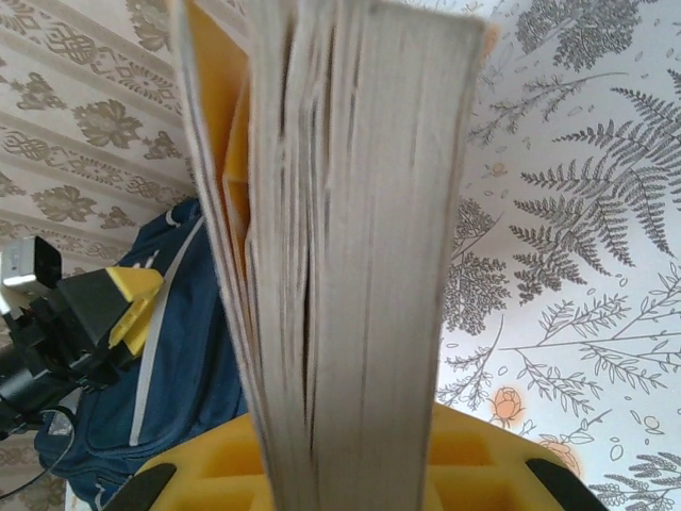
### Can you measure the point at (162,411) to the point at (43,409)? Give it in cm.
8.2cm.

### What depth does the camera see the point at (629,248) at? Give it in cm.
23.2cm.

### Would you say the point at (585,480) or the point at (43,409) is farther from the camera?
The point at (43,409).

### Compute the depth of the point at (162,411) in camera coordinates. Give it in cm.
33.0cm.

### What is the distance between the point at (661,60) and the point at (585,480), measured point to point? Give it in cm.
24.5cm.

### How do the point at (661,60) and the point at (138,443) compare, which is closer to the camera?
The point at (661,60).

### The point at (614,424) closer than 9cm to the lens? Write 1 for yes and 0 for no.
0

